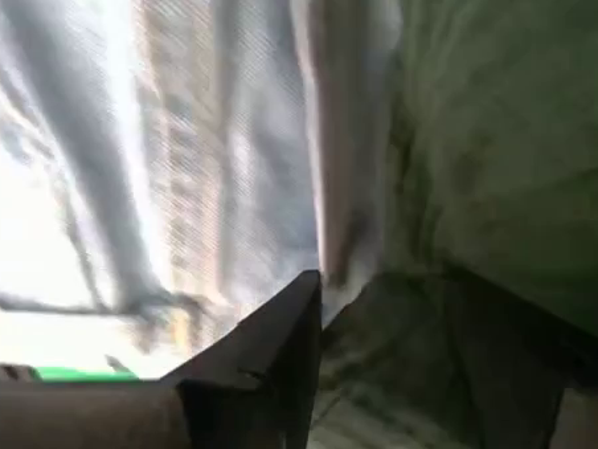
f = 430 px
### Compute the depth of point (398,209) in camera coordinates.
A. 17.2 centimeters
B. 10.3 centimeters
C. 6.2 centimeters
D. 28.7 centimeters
B. 10.3 centimeters

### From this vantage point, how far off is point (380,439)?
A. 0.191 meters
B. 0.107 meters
B. 0.107 meters

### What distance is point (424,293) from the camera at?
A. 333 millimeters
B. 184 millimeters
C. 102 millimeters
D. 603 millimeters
C. 102 millimeters

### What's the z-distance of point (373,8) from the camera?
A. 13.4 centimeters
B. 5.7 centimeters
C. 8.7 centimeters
C. 8.7 centimeters

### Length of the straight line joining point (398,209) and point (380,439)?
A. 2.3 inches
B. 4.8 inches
A. 2.3 inches

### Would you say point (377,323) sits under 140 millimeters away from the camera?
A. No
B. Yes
B. Yes

